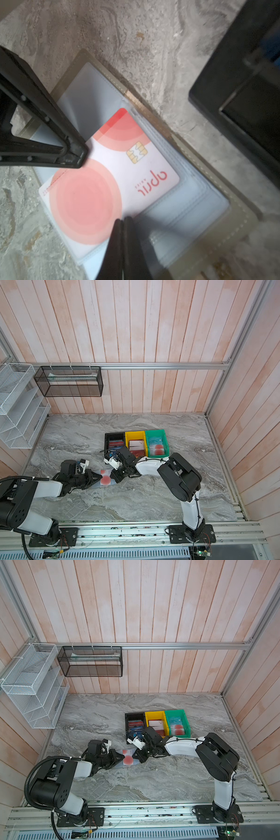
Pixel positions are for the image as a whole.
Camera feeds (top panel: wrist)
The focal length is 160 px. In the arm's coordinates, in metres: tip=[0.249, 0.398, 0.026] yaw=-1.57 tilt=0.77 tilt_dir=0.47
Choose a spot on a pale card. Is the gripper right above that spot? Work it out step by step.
Pale card: at (102, 189)
Where the gripper would land: (127, 221)
Gap right in the image ≈ -0.013 m
Gap up in the image ≈ 0.020 m
Image right, in the arm's axes = (cos(yaw), sin(yaw)) = (cos(-1.57), sin(-1.57)) = (0.001, -1.000)
Image up, in the arm's axes = (-sin(yaw), cos(yaw)) = (1.000, 0.001)
Move = gap right * image right + gap up * image up = -0.013 * (0.001, -1.000) + 0.020 * (1.000, 0.001) = (0.020, 0.013) m
New position = tip + move = (0.249, 0.398) + (0.020, 0.013) = (0.269, 0.411) m
Distance to move = sqrt(0.020^2 + 0.013^2) = 0.024 m
Lined up (within 0.02 m)? 0.024 >= 0.02, so no
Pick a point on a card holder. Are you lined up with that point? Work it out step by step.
Card holder: at (235, 218)
Where the gripper would land: (127, 221)
Gap right in the image ≈ 0.061 m
Gap up in the image ≈ 0.009 m
Image right, in the arm's axes = (cos(yaw), sin(yaw)) = (cos(-1.57), sin(-1.57)) = (0.001, -1.000)
Image up, in the arm's axes = (-sin(yaw), cos(yaw)) = (1.000, 0.001)
Move = gap right * image right + gap up * image up = 0.061 * (0.001, -1.000) + 0.009 * (1.000, 0.001) = (0.009, -0.061) m
New position = tip + move = (0.249, 0.398) + (0.009, -0.061) = (0.258, 0.337) m
Distance to move = sqrt(0.009^2 + (-0.061)^2) = 0.062 m
Lined up (within 0.02 m)? 0.062 >= 0.02, so no
